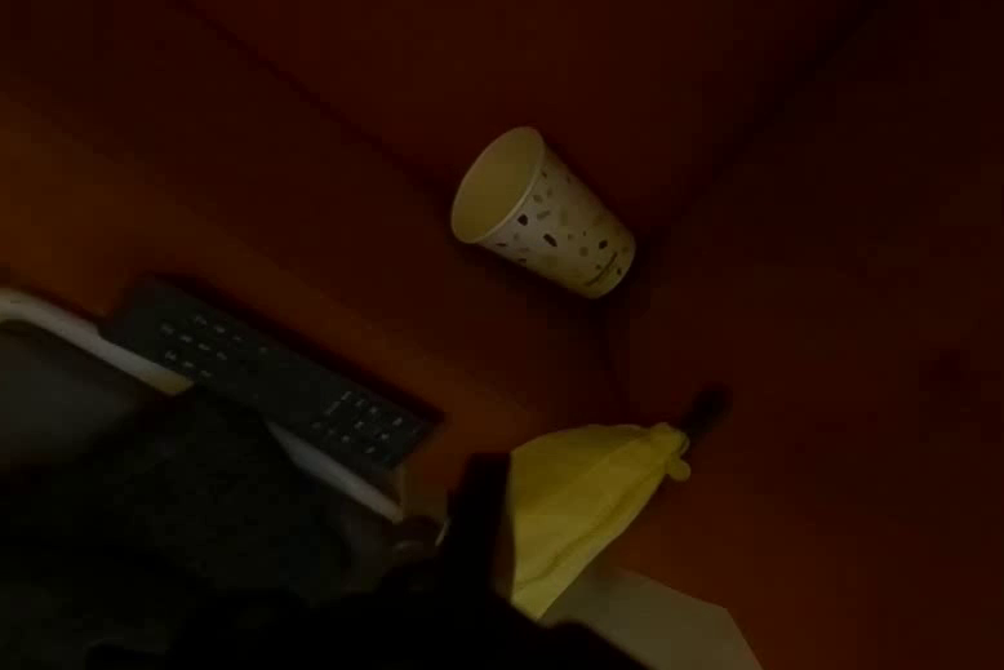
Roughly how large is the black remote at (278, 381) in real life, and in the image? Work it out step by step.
Physical size ≈ 16.6 cm
Opposite edges: (120, 304), (413, 448)
Apparent size = √((413 - 120)² + (448 - 304)²) = 326 px
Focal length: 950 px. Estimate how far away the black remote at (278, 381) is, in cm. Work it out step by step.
Depth = focal length × physical size / apparent size = 950 × 16.6 / 326 = 48.4 cm
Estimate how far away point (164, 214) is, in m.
0.45
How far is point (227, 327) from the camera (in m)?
0.45
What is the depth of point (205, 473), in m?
0.72
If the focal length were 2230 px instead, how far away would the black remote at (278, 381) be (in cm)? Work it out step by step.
Depth = focal length × physical size / apparent size = 2230 × 16.6 / 326 = 113.6 cm
